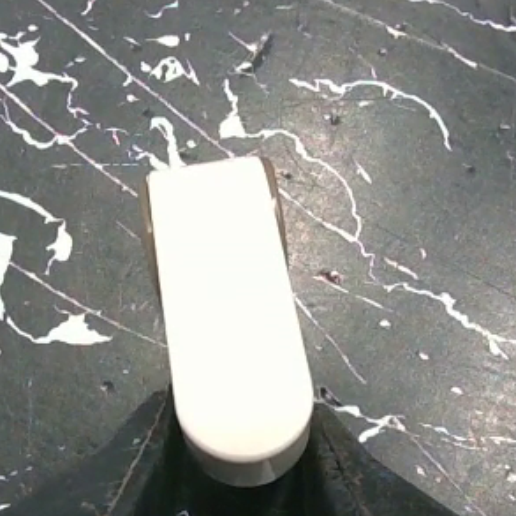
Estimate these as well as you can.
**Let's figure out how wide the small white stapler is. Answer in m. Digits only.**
0.022

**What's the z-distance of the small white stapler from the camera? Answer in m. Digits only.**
0.117

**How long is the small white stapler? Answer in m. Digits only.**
0.058

